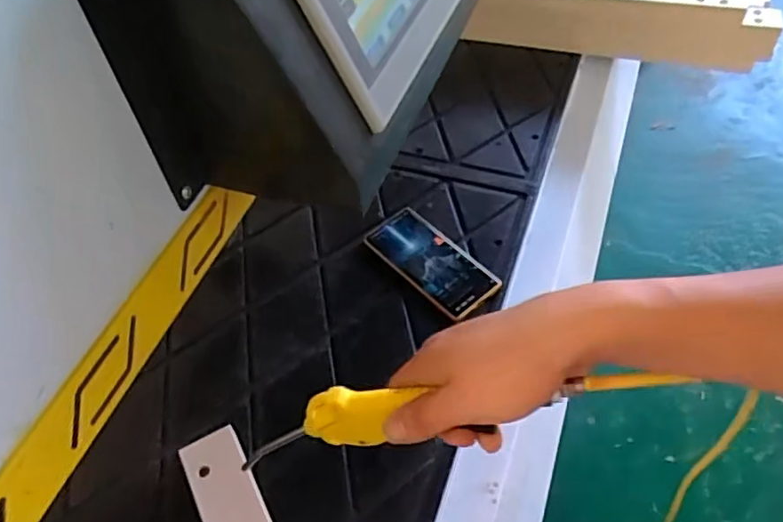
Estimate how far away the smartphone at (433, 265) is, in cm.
72.0
